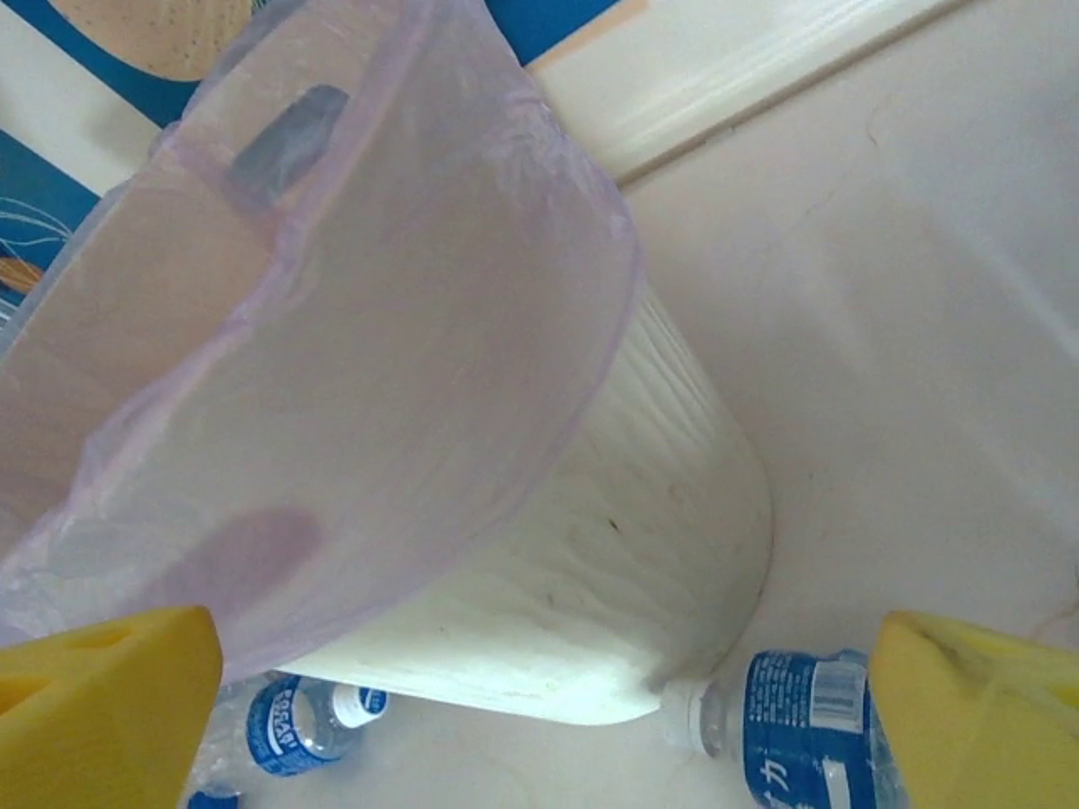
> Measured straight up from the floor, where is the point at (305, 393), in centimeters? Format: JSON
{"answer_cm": 28}
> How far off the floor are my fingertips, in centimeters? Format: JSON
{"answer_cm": 26}
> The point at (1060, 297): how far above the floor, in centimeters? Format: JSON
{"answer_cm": 0}
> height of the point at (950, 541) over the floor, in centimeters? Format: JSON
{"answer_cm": 0}
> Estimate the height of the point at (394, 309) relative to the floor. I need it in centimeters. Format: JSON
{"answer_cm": 27}
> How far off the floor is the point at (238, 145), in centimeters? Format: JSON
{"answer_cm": 28}
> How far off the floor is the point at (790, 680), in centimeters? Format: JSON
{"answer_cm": 6}
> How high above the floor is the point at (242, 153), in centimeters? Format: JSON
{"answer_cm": 28}
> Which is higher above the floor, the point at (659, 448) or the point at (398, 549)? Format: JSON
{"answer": "point at (398, 549)"}
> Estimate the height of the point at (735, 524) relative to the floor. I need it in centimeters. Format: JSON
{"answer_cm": 5}
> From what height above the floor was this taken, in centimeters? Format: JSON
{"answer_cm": 34}
